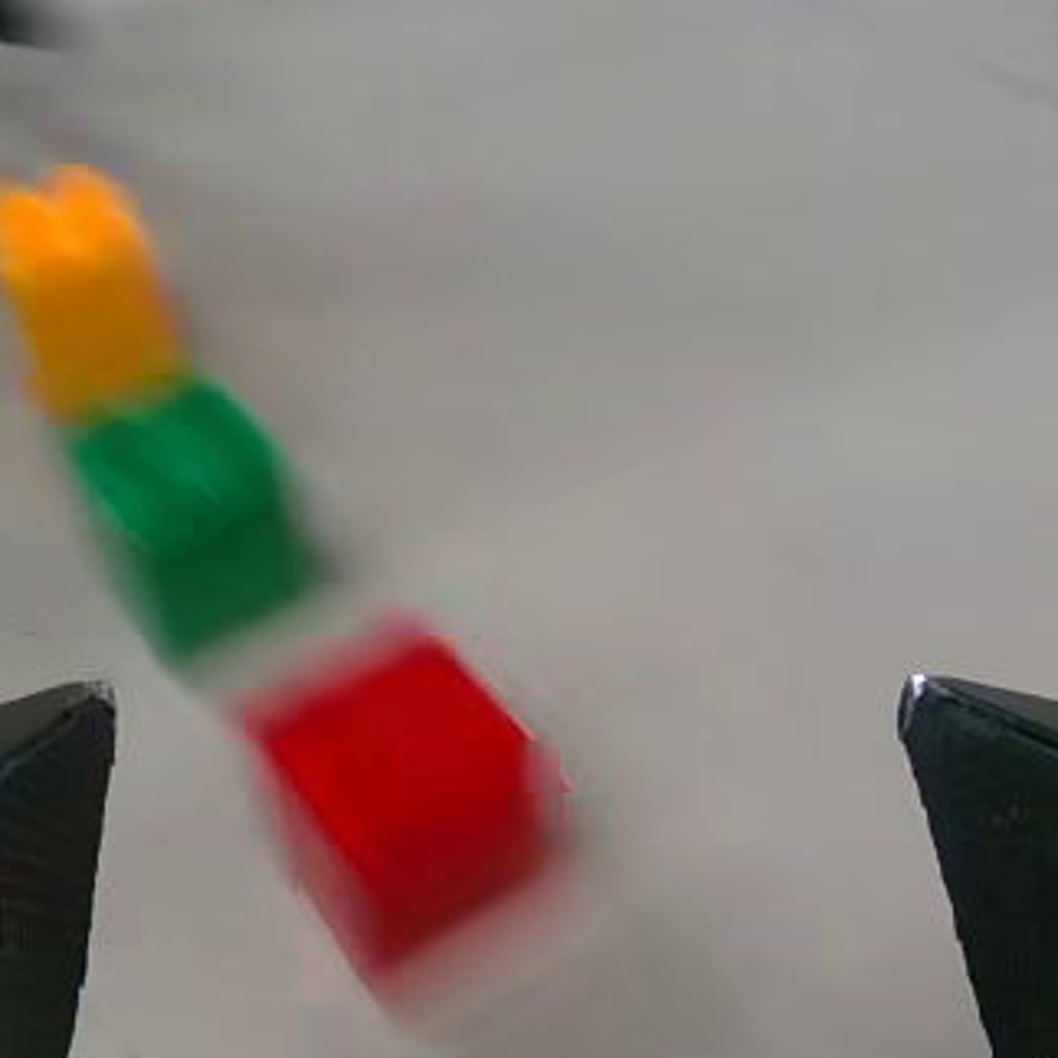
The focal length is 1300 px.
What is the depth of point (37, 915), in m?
0.081
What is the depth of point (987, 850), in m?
0.088
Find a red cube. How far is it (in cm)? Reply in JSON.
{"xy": [420, 794], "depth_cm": 15.7}
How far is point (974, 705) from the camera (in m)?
0.091
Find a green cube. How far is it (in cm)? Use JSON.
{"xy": [181, 476], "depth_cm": 20.5}
